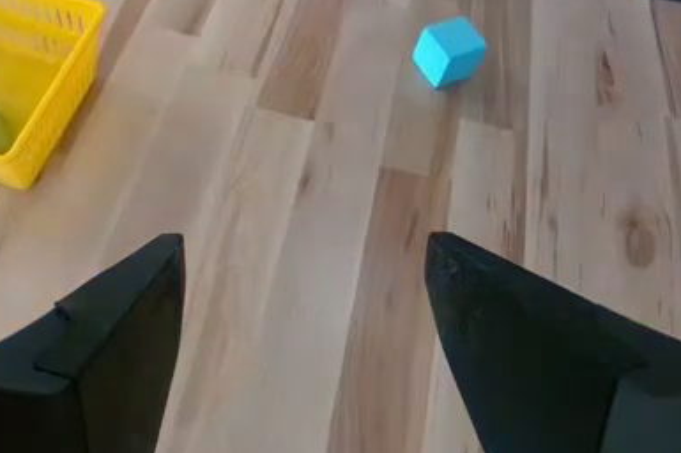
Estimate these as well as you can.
Which side should I shove the block near [448, 53] from, left or right, so it slides out of the frame across the closer side edge? left
Which direction, left or right, in the camera's frame, would you tell someone to slide the block near [448, 53] so it sits level with the gripper side to side? left
